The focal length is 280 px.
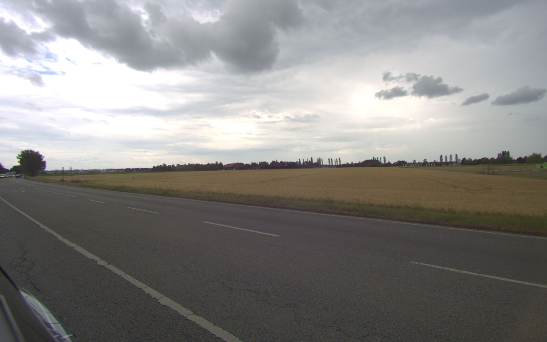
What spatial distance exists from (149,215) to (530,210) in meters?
13.7

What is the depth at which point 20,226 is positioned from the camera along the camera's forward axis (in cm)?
825

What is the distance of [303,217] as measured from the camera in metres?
9.74

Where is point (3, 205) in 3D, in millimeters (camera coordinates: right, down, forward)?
(-13550, 1753, 14511)

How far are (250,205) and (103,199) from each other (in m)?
10.4

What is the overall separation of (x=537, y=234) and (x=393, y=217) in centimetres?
336

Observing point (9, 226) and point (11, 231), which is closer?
point (11, 231)

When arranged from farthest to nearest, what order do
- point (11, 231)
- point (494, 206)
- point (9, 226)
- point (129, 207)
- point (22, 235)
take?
point (129, 207) > point (494, 206) > point (9, 226) > point (11, 231) > point (22, 235)

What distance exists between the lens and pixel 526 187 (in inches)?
964

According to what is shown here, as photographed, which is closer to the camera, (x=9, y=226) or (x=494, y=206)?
(x=9, y=226)

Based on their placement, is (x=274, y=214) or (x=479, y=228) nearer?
(x=479, y=228)

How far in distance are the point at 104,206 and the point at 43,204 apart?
396cm

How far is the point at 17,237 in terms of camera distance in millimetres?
6742

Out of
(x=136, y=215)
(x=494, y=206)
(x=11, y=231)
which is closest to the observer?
(x=11, y=231)

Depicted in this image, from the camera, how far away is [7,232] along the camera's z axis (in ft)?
24.2

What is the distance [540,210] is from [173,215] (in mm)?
12933

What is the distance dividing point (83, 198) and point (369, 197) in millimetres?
17704

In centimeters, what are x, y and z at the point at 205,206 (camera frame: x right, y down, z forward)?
(-291, 163, 1305)

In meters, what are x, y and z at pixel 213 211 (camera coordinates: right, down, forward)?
(-2.20, 1.61, 11.24)

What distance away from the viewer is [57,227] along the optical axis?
806 centimetres

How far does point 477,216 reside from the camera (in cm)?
873

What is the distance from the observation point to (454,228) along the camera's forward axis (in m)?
7.48

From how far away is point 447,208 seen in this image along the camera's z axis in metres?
11.2
